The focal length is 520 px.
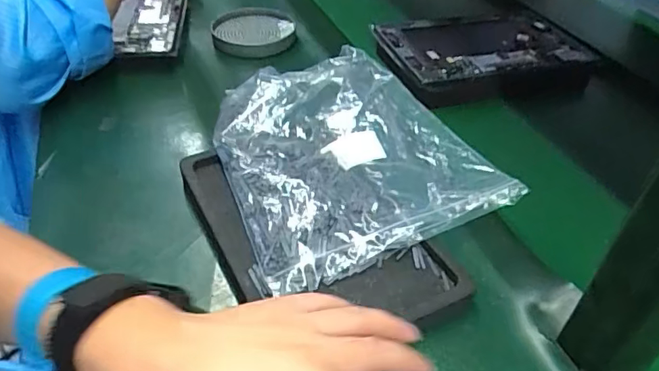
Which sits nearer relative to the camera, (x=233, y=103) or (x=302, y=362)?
(x=302, y=362)

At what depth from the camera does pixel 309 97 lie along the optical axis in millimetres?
586

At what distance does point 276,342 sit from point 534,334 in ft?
0.677

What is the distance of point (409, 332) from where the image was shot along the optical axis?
307 mm

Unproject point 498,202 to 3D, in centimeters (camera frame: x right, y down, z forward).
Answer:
(14.1, 1.4, 43.1)

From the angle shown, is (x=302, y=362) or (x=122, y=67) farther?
(x=122, y=67)

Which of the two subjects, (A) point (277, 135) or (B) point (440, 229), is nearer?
(B) point (440, 229)

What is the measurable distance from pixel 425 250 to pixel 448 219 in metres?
0.032

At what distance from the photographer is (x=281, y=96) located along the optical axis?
0.514 meters

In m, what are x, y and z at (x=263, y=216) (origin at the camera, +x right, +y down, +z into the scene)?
(-0.054, 0.025, 0.422)

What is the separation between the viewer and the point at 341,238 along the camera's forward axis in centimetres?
40.5

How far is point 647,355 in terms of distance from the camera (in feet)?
1.021

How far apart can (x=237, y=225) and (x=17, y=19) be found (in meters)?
0.303

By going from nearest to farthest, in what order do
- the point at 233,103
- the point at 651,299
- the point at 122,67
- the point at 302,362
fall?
the point at 302,362 → the point at 651,299 → the point at 233,103 → the point at 122,67

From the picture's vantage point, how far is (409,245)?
412 mm

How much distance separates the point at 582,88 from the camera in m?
0.693

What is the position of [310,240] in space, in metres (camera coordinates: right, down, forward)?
(-0.015, 0.043, 0.404)

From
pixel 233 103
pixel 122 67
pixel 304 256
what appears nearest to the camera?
pixel 304 256

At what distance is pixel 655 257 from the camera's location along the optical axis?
26.7 cm

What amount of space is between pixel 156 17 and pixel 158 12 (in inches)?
0.66

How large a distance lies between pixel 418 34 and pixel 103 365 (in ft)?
2.007

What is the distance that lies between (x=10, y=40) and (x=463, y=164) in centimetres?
44.5

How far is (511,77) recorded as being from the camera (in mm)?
636
